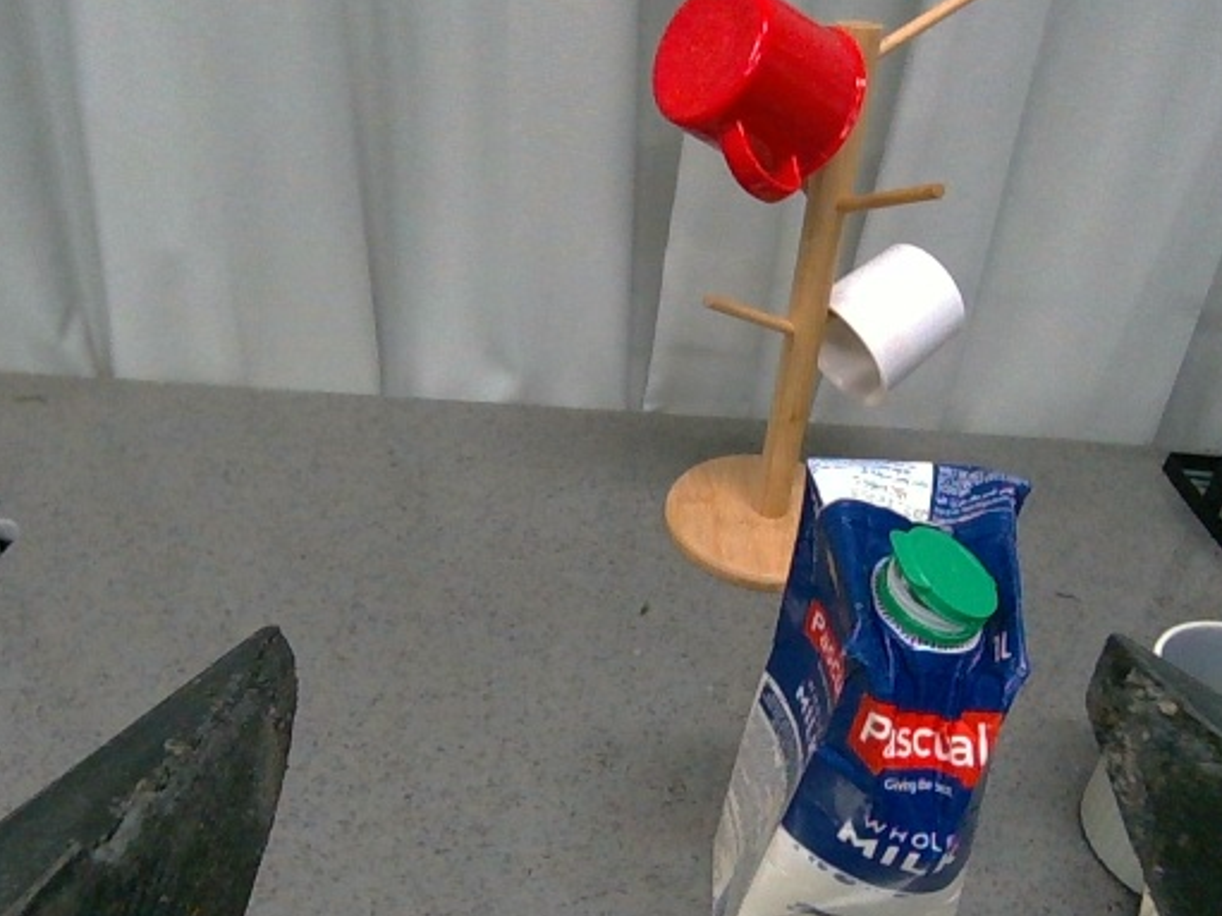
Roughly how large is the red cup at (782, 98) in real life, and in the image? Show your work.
True size ≈ 9.1 cm
Edge pixels: (683, 8), (838, 150)
Apparent size = sqrt((838 - 683)^2 + (150 - 8)^2) = 210 px
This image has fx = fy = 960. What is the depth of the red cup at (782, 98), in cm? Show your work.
Distance = focal length * true size / apparent size = 960 * 9.1 / 210 = 41.6 cm
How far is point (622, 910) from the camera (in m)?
0.374
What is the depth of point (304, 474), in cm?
61.5
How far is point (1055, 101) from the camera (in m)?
0.584
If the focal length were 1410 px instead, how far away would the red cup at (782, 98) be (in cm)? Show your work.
Distance = focal length * true size / apparent size = 1410 * 9.1 / 210 = 61.1 cm
